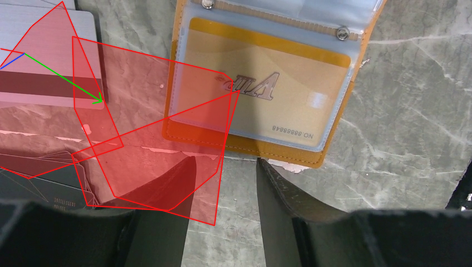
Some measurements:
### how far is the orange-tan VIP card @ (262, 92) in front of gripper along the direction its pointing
The remaining forward travel before the fingers are even with the orange-tan VIP card @ (262, 92) is 2.1 cm.

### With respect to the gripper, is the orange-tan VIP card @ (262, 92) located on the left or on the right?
Relative to the gripper, the orange-tan VIP card @ (262, 92) is on the right.

